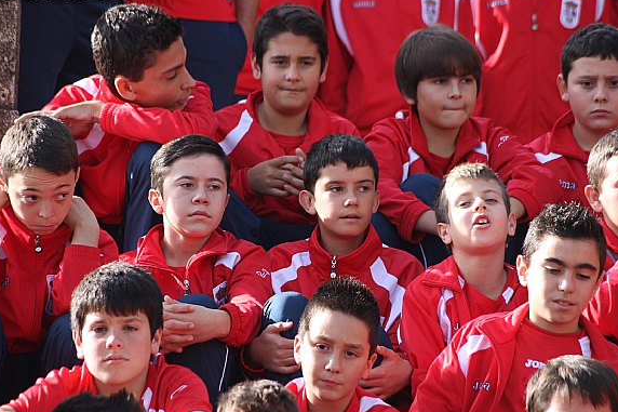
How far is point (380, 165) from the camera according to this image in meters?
10.7

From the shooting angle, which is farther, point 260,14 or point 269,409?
point 260,14

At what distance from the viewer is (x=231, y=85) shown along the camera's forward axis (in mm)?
12499

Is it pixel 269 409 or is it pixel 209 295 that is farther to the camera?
pixel 209 295

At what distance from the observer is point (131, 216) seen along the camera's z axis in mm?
9947

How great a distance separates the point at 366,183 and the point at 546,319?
170 cm

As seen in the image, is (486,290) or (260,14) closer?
(486,290)

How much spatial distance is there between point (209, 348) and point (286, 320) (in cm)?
34

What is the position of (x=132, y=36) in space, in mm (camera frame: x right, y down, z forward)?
(-750, -720, 10062)

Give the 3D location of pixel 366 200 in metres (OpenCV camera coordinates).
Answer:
(0.23, -0.02, 9.58)

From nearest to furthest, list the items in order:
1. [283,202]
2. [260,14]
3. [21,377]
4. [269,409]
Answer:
[269,409] < [21,377] < [283,202] < [260,14]

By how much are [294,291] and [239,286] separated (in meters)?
0.38

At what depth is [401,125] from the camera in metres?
11.1

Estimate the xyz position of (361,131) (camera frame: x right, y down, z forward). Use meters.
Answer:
(0.28, -0.39, 12.52)

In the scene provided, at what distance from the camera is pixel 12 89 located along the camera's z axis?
35.4ft

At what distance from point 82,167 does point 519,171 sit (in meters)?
1.93

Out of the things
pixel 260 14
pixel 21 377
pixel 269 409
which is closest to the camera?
pixel 269 409

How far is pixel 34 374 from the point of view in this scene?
8.78m

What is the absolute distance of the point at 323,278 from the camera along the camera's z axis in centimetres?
952

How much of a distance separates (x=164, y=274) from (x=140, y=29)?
4.39 feet

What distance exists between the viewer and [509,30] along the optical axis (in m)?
12.4

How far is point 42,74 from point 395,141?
179 cm

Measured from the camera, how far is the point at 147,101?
401 inches
